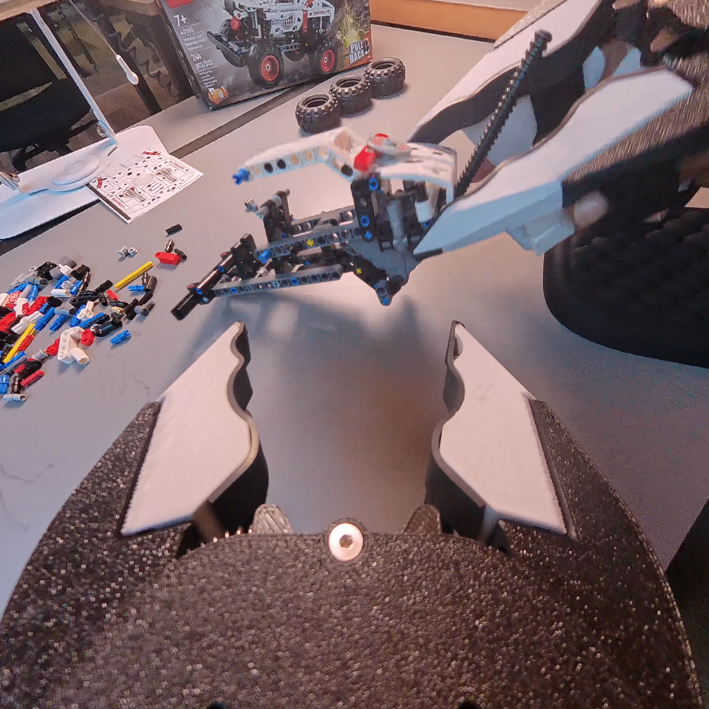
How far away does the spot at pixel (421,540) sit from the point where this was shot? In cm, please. 5.2 centimeters
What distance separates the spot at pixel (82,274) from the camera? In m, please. 0.294 meters
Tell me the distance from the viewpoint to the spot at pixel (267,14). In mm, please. 392 millimeters
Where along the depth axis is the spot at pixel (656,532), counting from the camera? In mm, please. 143 millimeters
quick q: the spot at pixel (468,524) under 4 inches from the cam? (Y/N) Y
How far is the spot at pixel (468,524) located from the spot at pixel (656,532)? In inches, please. 5.8 inches
